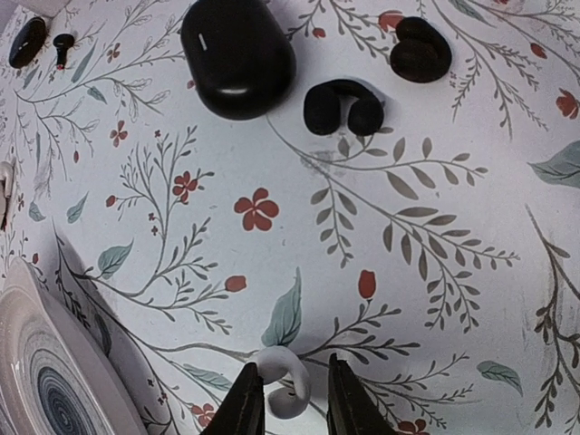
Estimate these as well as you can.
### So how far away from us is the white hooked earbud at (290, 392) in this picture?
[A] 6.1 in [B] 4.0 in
B

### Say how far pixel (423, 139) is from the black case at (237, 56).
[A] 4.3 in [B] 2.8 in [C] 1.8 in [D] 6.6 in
B

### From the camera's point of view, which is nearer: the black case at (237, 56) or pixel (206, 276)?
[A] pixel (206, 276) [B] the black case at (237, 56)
B

